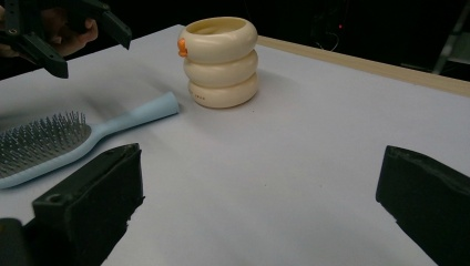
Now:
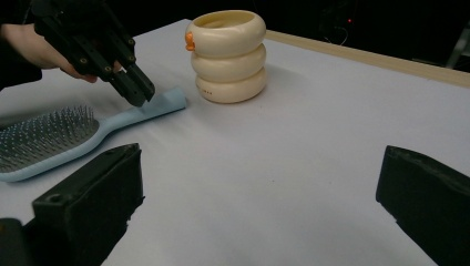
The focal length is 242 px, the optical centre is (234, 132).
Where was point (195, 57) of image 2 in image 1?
[188, 62]
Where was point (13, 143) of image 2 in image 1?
[3, 149]
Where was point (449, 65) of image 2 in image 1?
[436, 70]
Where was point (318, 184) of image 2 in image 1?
[309, 187]
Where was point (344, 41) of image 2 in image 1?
[335, 47]
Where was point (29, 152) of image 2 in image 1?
[19, 158]
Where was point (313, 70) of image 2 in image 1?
[304, 75]
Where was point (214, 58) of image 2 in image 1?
[206, 63]
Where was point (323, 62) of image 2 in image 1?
[313, 68]
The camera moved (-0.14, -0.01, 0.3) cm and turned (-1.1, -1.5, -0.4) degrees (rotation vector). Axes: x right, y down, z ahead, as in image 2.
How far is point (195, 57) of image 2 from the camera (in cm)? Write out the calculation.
Same point in image 1: (188, 62)
Lens distortion: small
Without the rotation = (188, 62) rotated by (1.1, 1.5, 0.4) degrees = (195, 57)
Parallax in x = 195 - 195 = 0 px, too small to triangulate
Estimated depth ~ 30.4 cm
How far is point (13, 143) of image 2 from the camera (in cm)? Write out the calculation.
Same point in image 1: (3, 149)
Lens distortion: small
Without the rotation = (3, 149) rotated by (1.1, 1.5, 0.4) degrees = (15, 142)
Parallax in x = 15 - 13 = 2 px, too small to triangulate
Estimated depth ~ 28.3 cm
